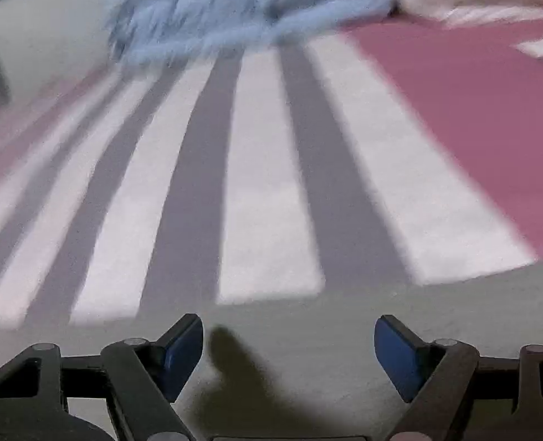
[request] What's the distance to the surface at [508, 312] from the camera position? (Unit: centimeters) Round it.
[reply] around 18 centimetres
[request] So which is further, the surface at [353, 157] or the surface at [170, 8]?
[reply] the surface at [170, 8]
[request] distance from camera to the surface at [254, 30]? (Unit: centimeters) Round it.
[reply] around 66 centimetres
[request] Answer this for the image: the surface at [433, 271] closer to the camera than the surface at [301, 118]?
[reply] yes
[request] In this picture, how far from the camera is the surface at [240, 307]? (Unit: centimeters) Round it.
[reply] around 22 centimetres
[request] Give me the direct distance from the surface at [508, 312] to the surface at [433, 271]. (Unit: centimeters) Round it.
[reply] around 5 centimetres
